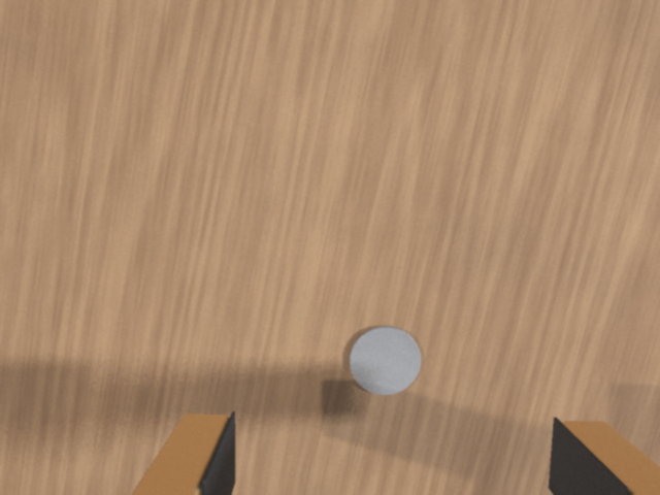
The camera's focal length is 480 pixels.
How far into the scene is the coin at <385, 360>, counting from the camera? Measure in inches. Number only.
5.9
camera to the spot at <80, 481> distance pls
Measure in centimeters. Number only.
15.5
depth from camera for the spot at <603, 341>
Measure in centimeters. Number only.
15.1
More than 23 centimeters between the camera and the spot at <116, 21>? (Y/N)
N
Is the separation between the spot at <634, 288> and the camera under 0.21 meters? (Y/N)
Y
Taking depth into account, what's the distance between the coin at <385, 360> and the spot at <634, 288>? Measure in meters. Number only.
0.081
